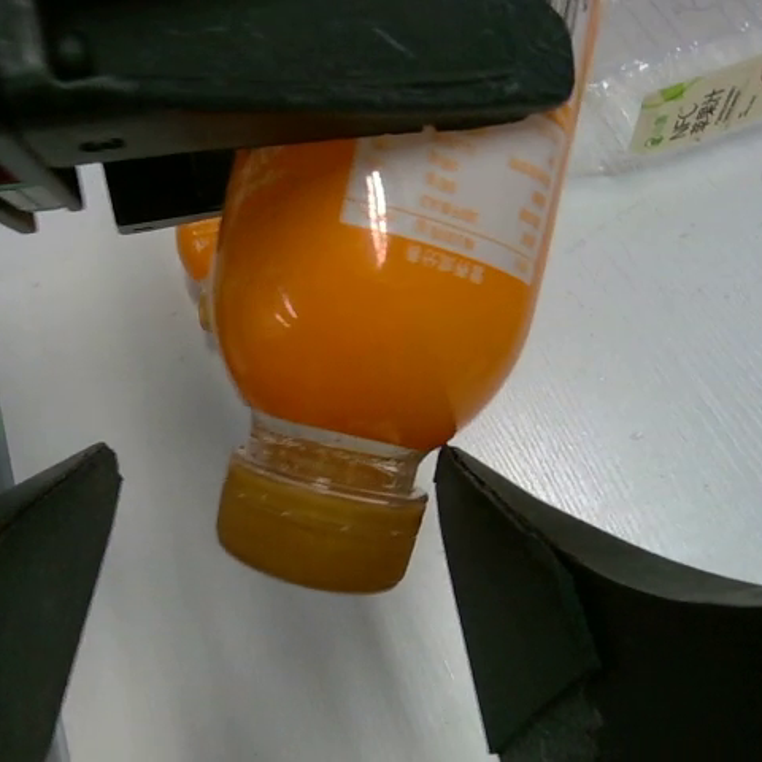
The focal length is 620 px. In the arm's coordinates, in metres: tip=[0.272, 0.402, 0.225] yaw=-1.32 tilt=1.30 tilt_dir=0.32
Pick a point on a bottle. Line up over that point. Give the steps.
Bottle: pixel (381, 262)
Spot straight below the gripper: (275, 459)
Gap right in the picture ≈ 0.031 m
Gap up in the picture ≈ 0.014 m
Picture right, in the arm's axes = (cos(yaw), sin(yaw)) = (cos(-1.32), sin(-1.32)) = (0.248, -0.969)
Picture up, in the arm's axes = (-sin(yaw), cos(yaw)) = (0.969, 0.248)
Move = gap right * picture right + gap up * picture up = 0.031 * (0.248, -0.969) + 0.014 * (0.969, 0.248) = (0.021, -0.027) m
New position = tip + move = (0.272, 0.402) + (0.021, -0.027) = (0.293, 0.375) m
Distance to move = sqrt(0.021^2 + (-0.027)^2) = 0.034 m
Lined up before moving (within 0.02 m)? 0.034 >= 0.02, so no
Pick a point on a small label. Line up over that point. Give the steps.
Small label: pixel (758, 88)
Spot straight below the gripper: (275, 459)
Gap right in the picture ≈ 0.221 m
Gap up in the picture ≈ 0.240 m
Picture right, in the arm's axes = (cos(yaw), sin(yaw)) = (cos(-1.32), sin(-1.32)) = (0.248, -0.969)
Picture up, in the arm's axes = (-sin(yaw), cos(yaw)) = (0.969, 0.248)
Move = gap right * picture right + gap up * picture up = 0.221 * (0.248, -0.969) + 0.240 * (0.969, 0.248) = (0.287, -0.155) m
New position = tip + move = (0.272, 0.402) + (0.287, -0.155) = (0.559, 0.247) m
Distance to move = sqrt(0.287^2 + (-0.155)^2) = 0.326 m
Lined up before moving (within 0.02 m)? 0.326 >= 0.02, so no
